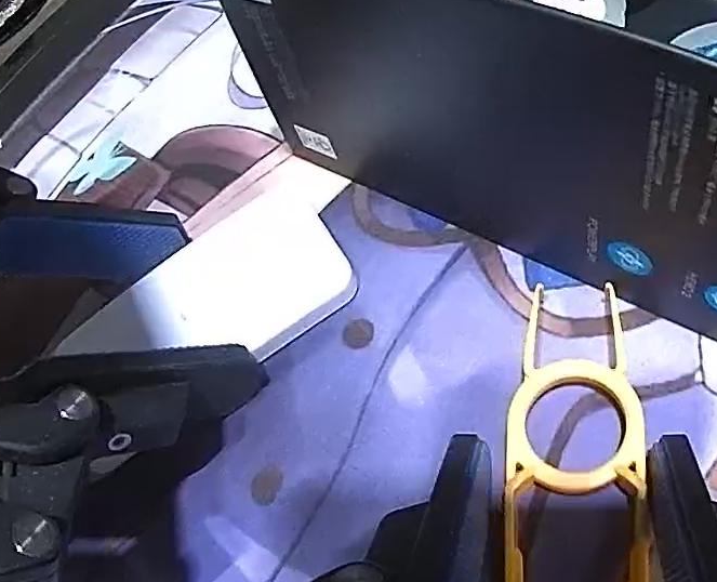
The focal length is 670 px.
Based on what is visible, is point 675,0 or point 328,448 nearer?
point 328,448

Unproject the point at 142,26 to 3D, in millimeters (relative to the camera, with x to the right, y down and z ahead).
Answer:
(-97, -106, 253)

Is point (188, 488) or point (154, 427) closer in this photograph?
point (154, 427)

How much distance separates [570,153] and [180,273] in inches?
4.03

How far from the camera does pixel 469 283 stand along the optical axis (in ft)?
0.493

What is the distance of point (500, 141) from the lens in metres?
0.118

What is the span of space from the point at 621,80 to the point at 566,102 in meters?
0.013

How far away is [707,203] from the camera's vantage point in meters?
0.094

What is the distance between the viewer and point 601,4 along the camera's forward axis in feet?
0.510

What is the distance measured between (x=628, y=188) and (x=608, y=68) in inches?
1.05

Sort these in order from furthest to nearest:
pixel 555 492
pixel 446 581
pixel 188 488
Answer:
pixel 188 488
pixel 555 492
pixel 446 581

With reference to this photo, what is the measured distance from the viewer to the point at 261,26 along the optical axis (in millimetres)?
138

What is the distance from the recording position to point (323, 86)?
0.469 ft

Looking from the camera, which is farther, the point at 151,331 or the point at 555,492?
the point at 151,331

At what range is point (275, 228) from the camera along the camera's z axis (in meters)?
0.164

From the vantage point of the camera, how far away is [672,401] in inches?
4.85

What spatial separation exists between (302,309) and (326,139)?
0.044 meters

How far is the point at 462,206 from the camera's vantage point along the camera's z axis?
0.486 feet

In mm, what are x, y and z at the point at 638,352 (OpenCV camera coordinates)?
(59, 13, 131)

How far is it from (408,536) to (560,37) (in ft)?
0.252

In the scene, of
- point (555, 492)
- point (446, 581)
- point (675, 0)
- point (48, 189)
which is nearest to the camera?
point (446, 581)

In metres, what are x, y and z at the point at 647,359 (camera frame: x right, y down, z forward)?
(0.060, 0.015, 0.129)

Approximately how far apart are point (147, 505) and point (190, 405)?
3.1 centimetres
